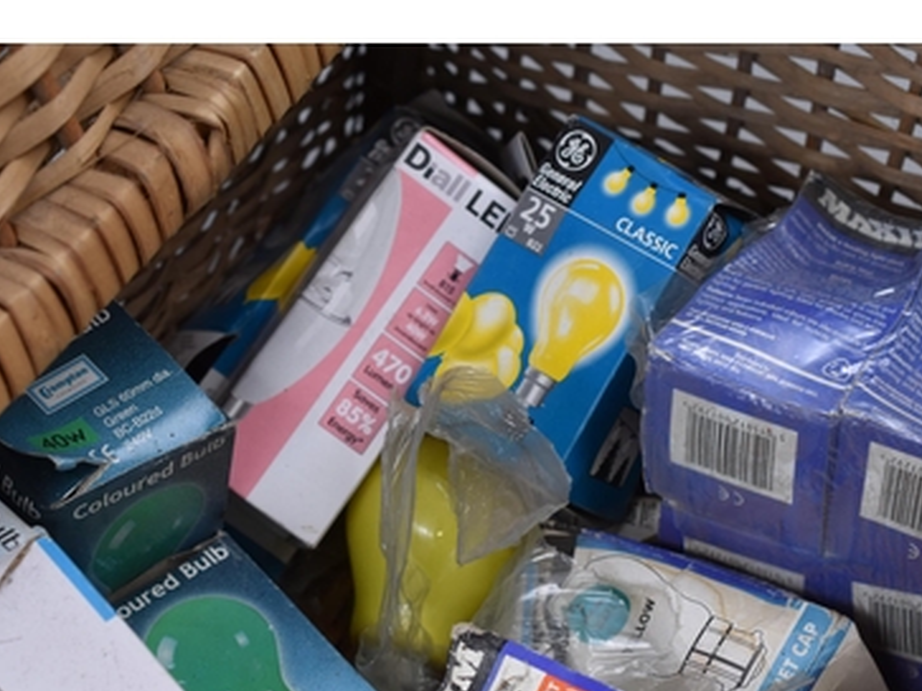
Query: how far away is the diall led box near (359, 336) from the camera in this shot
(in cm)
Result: about 62.7 centimetres
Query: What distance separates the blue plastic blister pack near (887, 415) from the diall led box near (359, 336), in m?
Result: about 0.159 metres
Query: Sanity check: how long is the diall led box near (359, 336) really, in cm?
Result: about 11.6 centimetres
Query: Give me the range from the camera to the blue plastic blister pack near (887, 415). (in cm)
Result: about 54.9 centimetres
